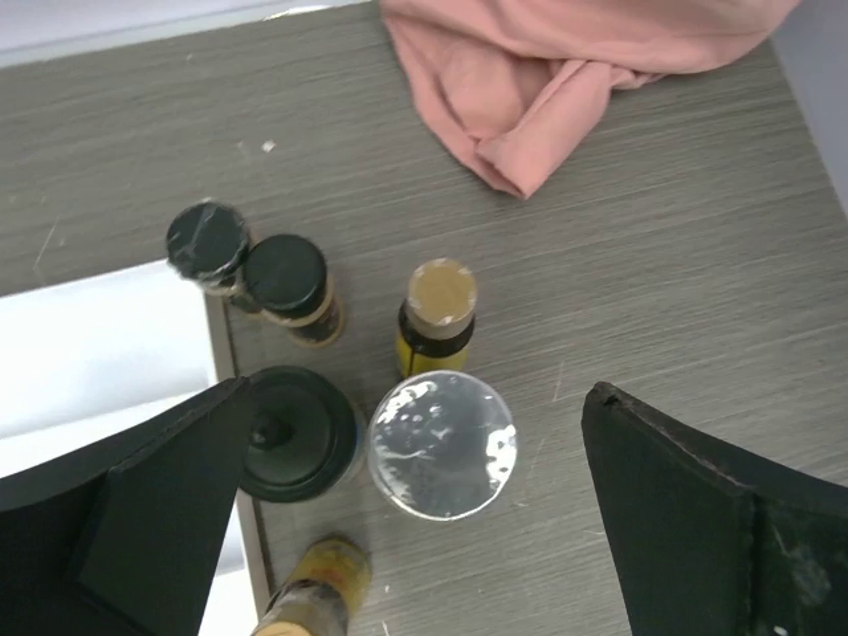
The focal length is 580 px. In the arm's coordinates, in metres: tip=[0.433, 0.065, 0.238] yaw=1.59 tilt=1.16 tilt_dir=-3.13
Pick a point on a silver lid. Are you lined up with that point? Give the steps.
Silver lid: pixel (440, 429)
Going straight down, the gripper lands at: (413, 425)
Error right in the picture: about 0.010 m
Error up in the picture: about -0.002 m
Picture right, in the arm's axes = (cos(yaw), sin(yaw)) = (cos(1.59), sin(1.59)) = (-0.019, 1.000)
Picture up, in the arm's axes = (-sin(yaw), cos(yaw)) = (-1.000, -0.019)
Move = error right * picture right + error up * picture up = 0.010 * (-0.019, 1.000) + (-0.002) * (-1.000, -0.019) = (0.002, 0.010) m
Target = tip + move = (0.433, 0.065) + (0.002, 0.010) = (0.435, 0.075) m
Length of the move = sqrt(0.002^2 + 0.010^2) = 0.010 m
Lined up (within 0.02 m)? 0.010 < 0.02, so yes
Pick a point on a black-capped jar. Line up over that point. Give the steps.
Black-capped jar: pixel (288, 278)
Going straight down, the gripper lands at: (413, 425)
Error right in the picture: about -0.061 m
Error up in the picture: about 0.074 m
Picture right, in the arm's axes = (cos(yaw), sin(yaw)) = (cos(1.59), sin(1.59)) = (-0.019, 1.000)
Picture up, in the arm's axes = (-sin(yaw), cos(yaw)) = (-1.000, -0.019)
Move = error right * picture right + error up * picture up = -0.061 * (-0.019, 1.000) + 0.074 * (-1.000, -0.019) = (-0.073, -0.062) m
Target = tip + move = (0.433, 0.065) + (-0.073, -0.062) = (0.360, 0.003) m
Length of the move = sqrt((-0.073)^2 + (-0.062)^2) = 0.096 m
Lined up already (within 0.02 m)? 0.096 >= 0.02, so no
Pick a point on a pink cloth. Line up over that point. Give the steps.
Pink cloth: pixel (514, 62)
Going straight down, the gripper lands at: (413, 425)
Error right in the picture: about 0.068 m
Error up in the picture: about 0.258 m
Picture right, in the arm's axes = (cos(yaw), sin(yaw)) = (cos(1.59), sin(1.59)) = (-0.019, 1.000)
Picture up, in the arm's axes = (-sin(yaw), cos(yaw)) = (-1.000, -0.019)
Move = error right * picture right + error up * picture up = 0.068 * (-0.019, 1.000) + 0.258 * (-1.000, -0.019) = (-0.259, 0.063) m
Target = tip + move = (0.433, 0.065) + (-0.259, 0.063) = (0.174, 0.128) m
Length of the move = sqrt((-0.259)^2 + 0.063^2) = 0.267 m
Lined up already (within 0.02 m)? 0.267 >= 0.02, so no
